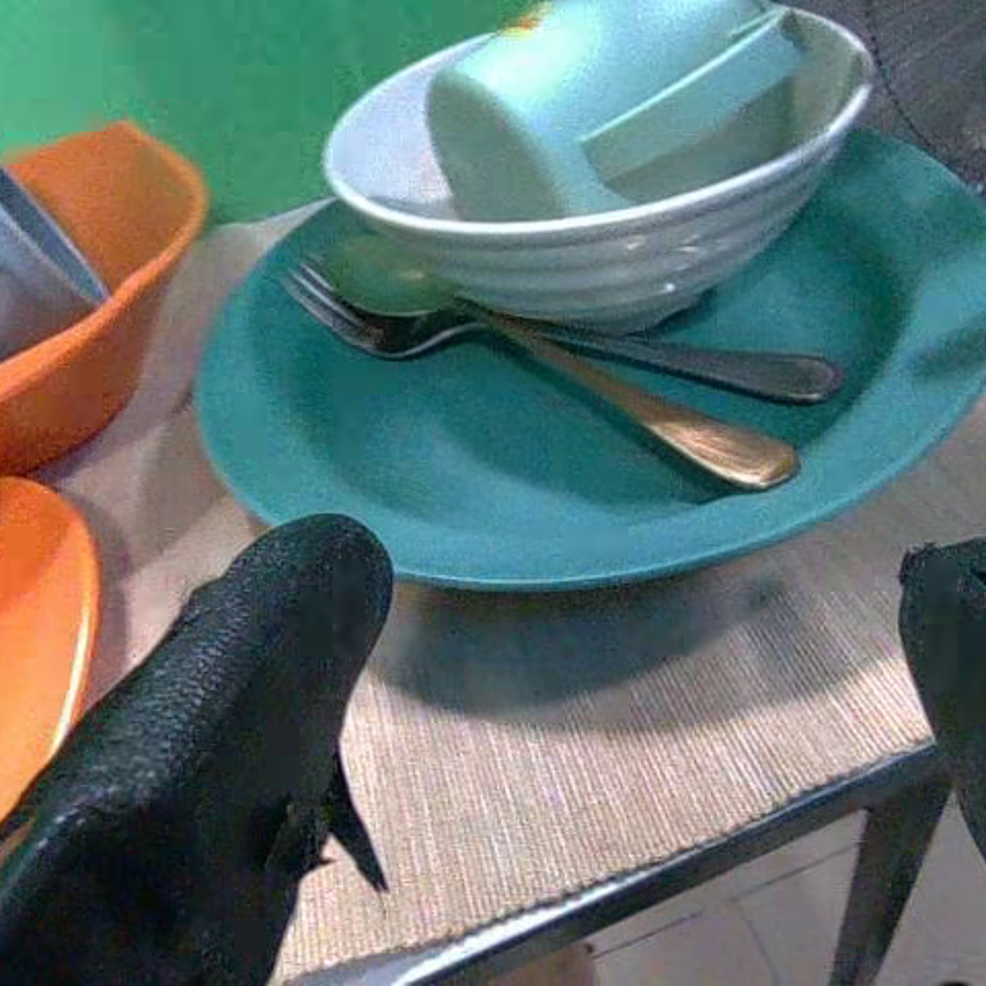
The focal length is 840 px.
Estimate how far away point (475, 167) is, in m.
0.223
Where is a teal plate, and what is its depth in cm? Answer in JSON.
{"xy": [491, 477], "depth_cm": 22.3}
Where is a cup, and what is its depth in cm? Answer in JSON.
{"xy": [596, 103], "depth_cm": 19.9}
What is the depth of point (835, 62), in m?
0.225
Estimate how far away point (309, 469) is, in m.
0.213
